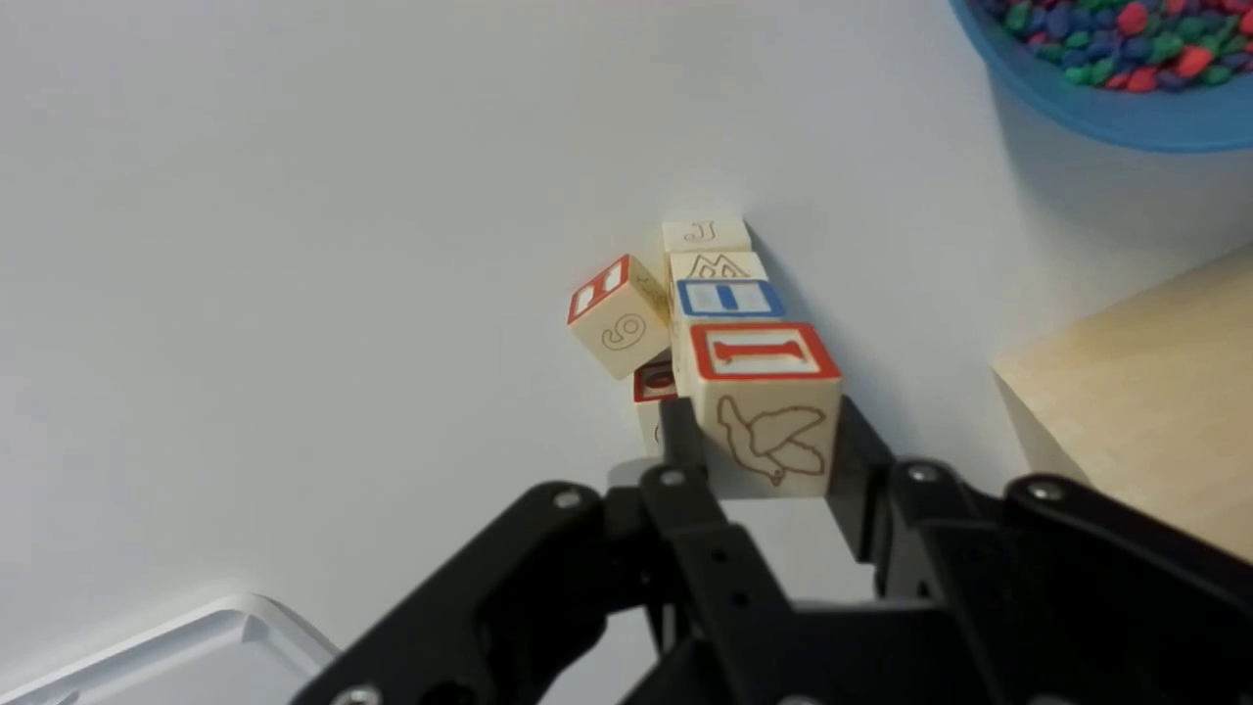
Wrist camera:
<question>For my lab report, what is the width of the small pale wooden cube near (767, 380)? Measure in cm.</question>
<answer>3.1</answer>
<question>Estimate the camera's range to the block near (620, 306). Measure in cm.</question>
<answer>25.7</answer>
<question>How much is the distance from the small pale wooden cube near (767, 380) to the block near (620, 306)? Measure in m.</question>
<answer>0.111</answer>
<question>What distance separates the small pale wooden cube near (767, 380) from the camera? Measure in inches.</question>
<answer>6.0</answer>
